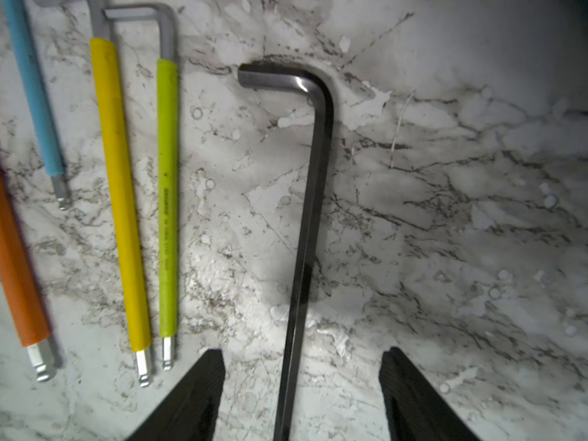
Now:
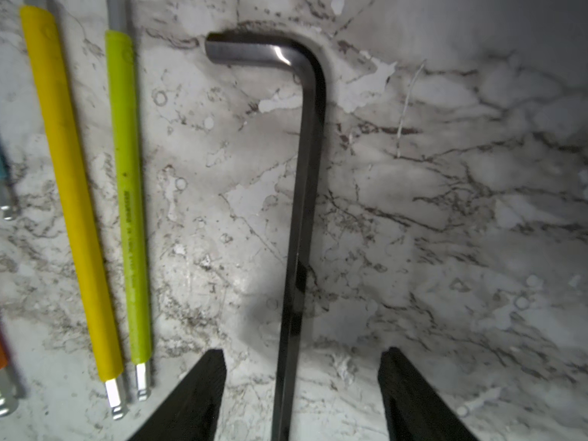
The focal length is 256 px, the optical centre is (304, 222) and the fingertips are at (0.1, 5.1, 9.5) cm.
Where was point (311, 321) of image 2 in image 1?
[315, 305]
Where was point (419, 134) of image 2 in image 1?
[409, 149]
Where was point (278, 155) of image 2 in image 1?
[292, 163]
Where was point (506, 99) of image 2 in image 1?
[480, 123]
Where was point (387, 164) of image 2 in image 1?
[382, 173]
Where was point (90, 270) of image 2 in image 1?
[130, 254]
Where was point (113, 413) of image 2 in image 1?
[140, 381]
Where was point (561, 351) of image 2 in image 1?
[528, 337]
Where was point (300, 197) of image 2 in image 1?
[309, 198]
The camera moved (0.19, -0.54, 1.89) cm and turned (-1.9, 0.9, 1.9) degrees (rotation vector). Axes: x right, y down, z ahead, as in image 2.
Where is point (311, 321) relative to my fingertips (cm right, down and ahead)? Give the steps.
Match in image 1: (315, 305)
Lens distortion: small
With the camera's turn undone = (315, 305) rotated by (1.9, -0.9, -1.9) degrees = (313, 295)
Shift in y = 295 - 321 = -26 px
Pixels from centre = 295 - 222 = 73 px
Depth = (focal length * move down - pixels from centre * move ahead) / shift = (256 * (-0.54) - 73 * 1.89) / (-26) = (-138.24 - 137.97) / (-26) = -276.21 / (-26) = 10.6 cm
Right of the camera: about 0.3 cm
Down from the camera: about 3.8 cm
Offset = (right, down, depth) - fingertips = (0.3, 3.8, 10.6) - (0.1, 5.1, 9.5) = (0.2, -1.3, 1.1) cm
Between the fingers? no
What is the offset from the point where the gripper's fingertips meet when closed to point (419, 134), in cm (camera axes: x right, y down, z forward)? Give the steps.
Match in image 1: (409, 149)
Lens distortion: small
With the camera's turn undone = (409, 149) rotated by (1.9, -0.9, -1.9) degrees = (403, 137)
Shift in x = 403 - 419 = -16 px
Pixels from centre = 403 - 304 = 99 px
Depth = (focal length * move right - pixels from centre * move ahead) / shift = (256 * 0.19 - 99 * 1.89) / (-16) = (48.64 - 187.11) / (-16) = -138.47 / (-16) = 8.7 cm
Right of the camera: about 3.9 cm
Down from the camera: about -2.8 cm
Offset = (right, down, depth) - fingertips = (3.9, -2.8, 8.7) - (0.1, 5.1, 9.5) = (3.8, -7.9, -0.8) cm
Between the fingers? no
